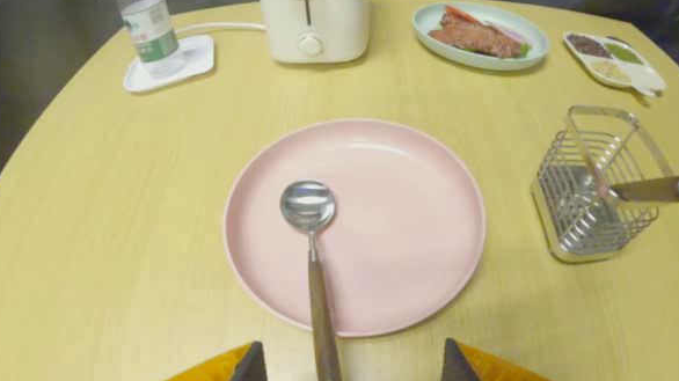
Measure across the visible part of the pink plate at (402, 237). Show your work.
Actual size: about 20.3 cm
Opposite edges: (225, 228), (484, 228)
Size in pixels = 484 - 225 = 259 px
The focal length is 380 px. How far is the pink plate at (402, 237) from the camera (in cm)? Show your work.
Depth = focal length * actual size / size in pixels = 380 * 20.3 / 259 = 29.8 cm
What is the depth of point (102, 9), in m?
0.599
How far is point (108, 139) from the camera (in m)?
0.382
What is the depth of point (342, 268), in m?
0.284
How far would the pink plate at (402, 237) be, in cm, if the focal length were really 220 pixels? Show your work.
Depth = focal length * actual size / size in pixels = 220 * 20.3 / 259 = 17.2 cm
